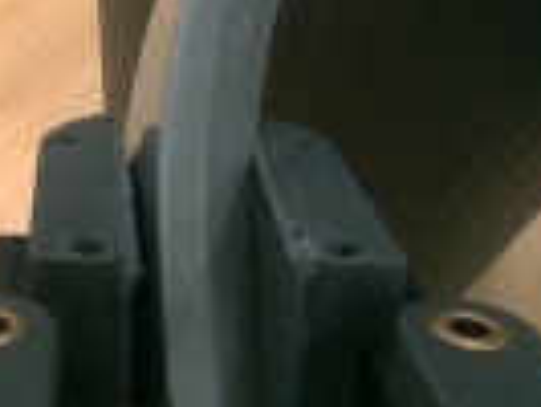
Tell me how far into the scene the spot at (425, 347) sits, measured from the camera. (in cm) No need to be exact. I'd say 7 centimetres.
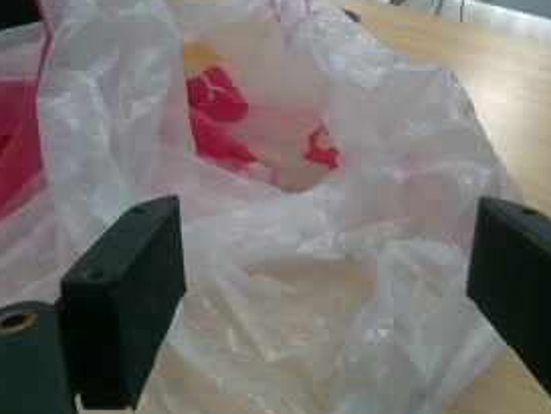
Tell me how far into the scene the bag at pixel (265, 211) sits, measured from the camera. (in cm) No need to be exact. I'd say 20 centimetres.
